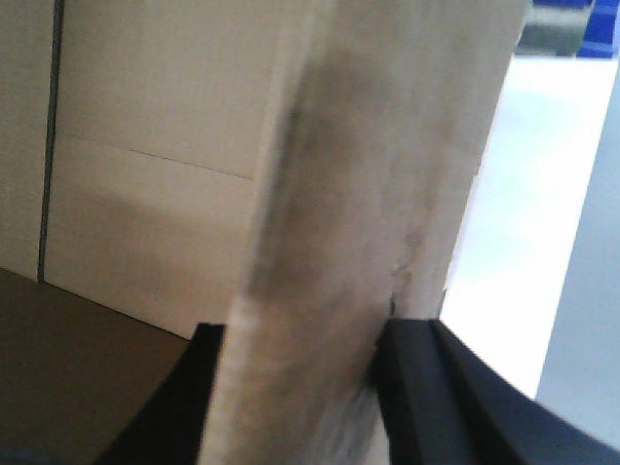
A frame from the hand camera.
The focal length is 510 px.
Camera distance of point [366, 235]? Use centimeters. 9.0
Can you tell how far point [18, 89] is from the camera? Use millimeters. 398
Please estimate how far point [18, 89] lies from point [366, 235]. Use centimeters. 40.5
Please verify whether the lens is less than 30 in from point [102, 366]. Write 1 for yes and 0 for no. 1
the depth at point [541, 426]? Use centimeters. 7.3
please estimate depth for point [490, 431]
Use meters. 0.072
